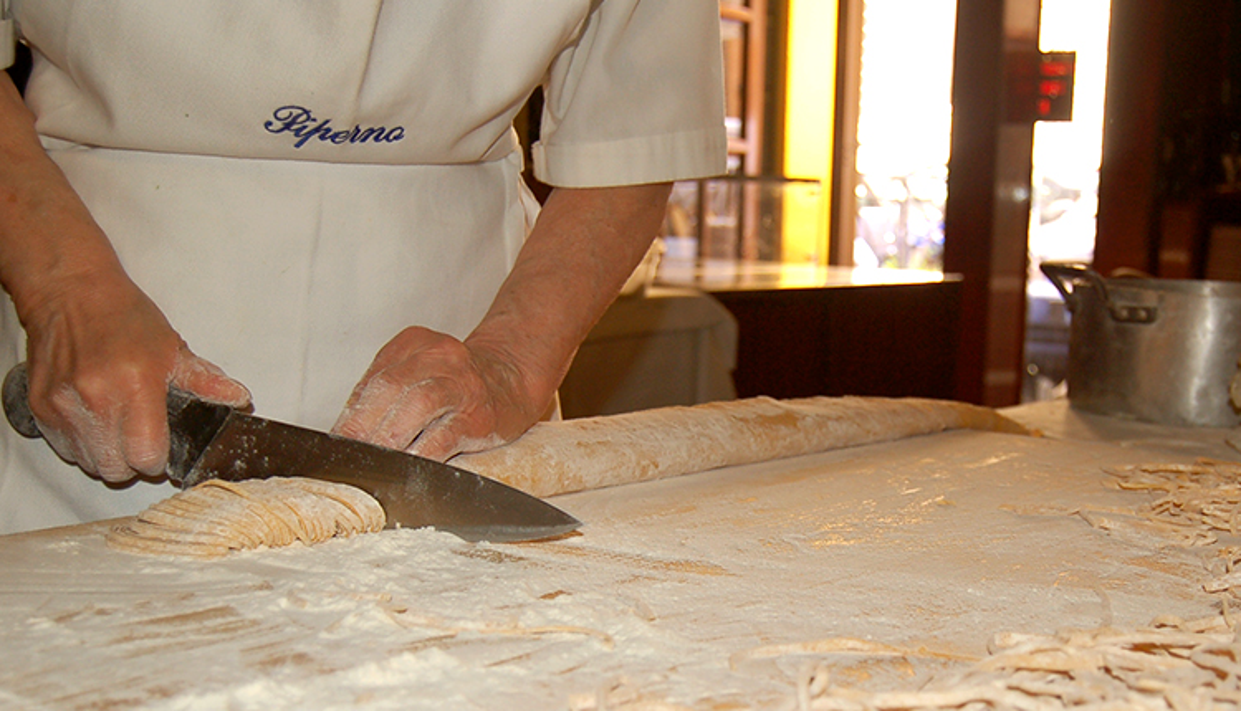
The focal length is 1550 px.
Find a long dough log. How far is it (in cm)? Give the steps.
Pixel: (712, 437)
Edge pixels: (454, 462), (1015, 422)
Size in pixels = sqrt((1015 - 454)^2 + (462 - 422)^2) = 562 px
Physical size: about 40.0 cm
Distance from the camera = focal length * physical size / size in pixels = 1550 * 40.0 / 562 = 110.3 cm
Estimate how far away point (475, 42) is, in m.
1.06
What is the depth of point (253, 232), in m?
1.04
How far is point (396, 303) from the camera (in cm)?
110.5
